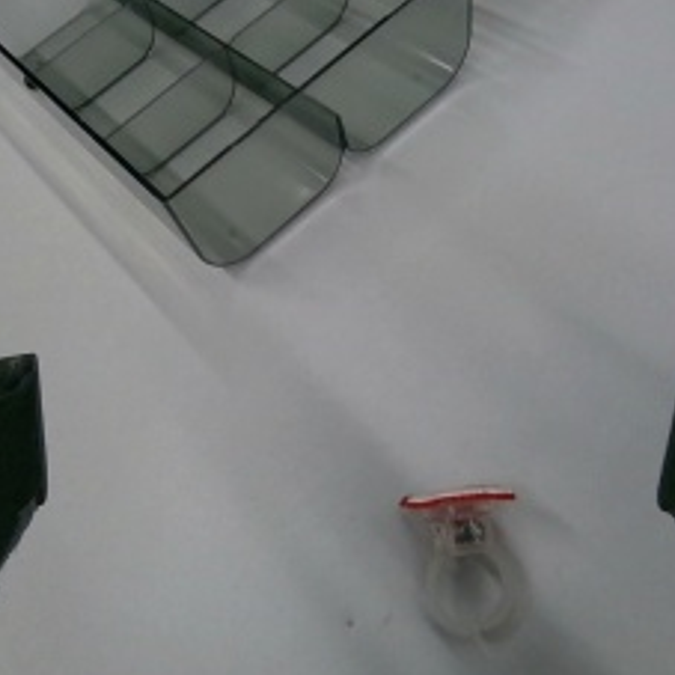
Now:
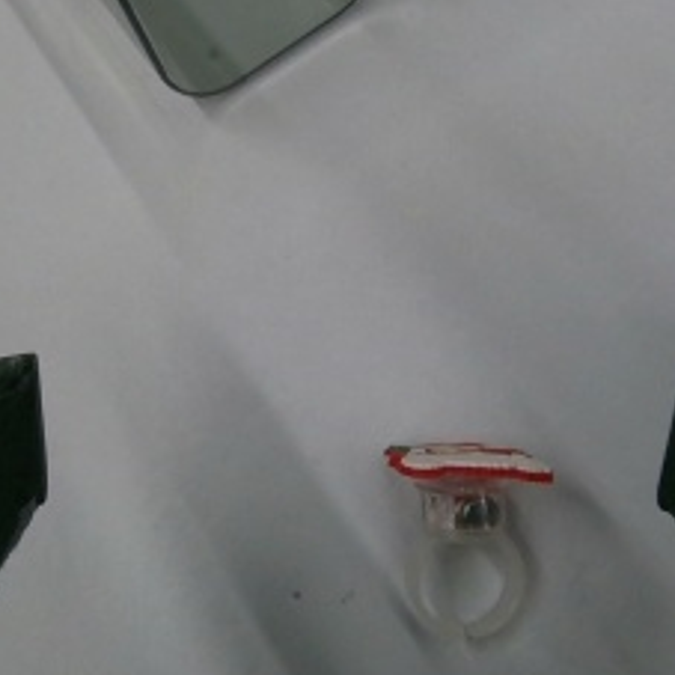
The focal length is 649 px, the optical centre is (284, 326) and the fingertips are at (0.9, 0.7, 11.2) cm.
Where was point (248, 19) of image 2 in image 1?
[254, 205]
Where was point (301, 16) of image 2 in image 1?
[293, 199]
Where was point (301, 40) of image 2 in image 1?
[295, 215]
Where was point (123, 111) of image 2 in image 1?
[172, 284]
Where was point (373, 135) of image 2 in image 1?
[358, 274]
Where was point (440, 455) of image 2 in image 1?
[438, 493]
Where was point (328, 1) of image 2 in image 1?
[309, 187]
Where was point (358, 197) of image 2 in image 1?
[354, 320]
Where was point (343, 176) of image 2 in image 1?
[341, 307]
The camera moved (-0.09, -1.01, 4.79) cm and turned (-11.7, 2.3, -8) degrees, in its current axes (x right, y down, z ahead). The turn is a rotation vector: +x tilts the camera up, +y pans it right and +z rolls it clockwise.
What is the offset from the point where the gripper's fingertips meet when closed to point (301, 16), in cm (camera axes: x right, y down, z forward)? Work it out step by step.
In image 1: (293, 199)
Lens distortion: small
With the camera's turn undone = (293, 199) rotated by (11.7, -2.3, 8) degrees = (295, 55)
Shift in y = 55 - 16 = 39 px
Pixels from centre = 55 - 326 = -271 px
Depth = (focal length * move down - pixels from centre * move ahead) / shift = (649 * (-1.01) - (-271) * 4.79) / 39 = (-655.49 - (-1298.09)) / 39 = 642.6 / 39 = 16.5 cm
Right of the camera = (x - centre x) * depth / focal length = (301 - 284) * 16.5 / 649 = 0.4 cm
Down from the camera = (y - centre y) * depth / focal length = (16 - 326) * 16.5 / 649 = -7.9 cm
Offset = (right, down, depth) - fingertips = (0.4, -7.9, 16.5) - (0.9, 0.7, 11.2) = (-0.5, -8.6, 5.3) cm
Between the fingers? no
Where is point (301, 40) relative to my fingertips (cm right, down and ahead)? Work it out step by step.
In image 1: (295, 215)
Lens distortion: small
With the camera's turn undone = (295, 215) rotated by (11.7, -2.3, 8) degrees = (295, 73)
Shift in y = 73 - 40 = 33 px
Pixels from centre = 73 - 326 = -253 px
Depth = (focal length * move down - pixels from centre * move ahead) / shift = (649 * (-1.01) - (-253) * 4.79) / 33 = (-655.49 - (-1211.87)) / 33 = 556.38 / 33 = 16.9 cm
Right of the camera = (x - centre x) * depth / focal length = (301 - 284) * 16.9 / 649 = 0.4 cm
Down from the camera = (y - centre y) * depth / focal length = (40 - 326) * 16.9 / 649 = -7.4 cm
Offset = (right, down, depth) - fingertips = (0.4, -7.4, 16.9) - (0.9, 0.7, 11.2) = (-0.5, -8.1, 5.7) cm
Between the fingers? no
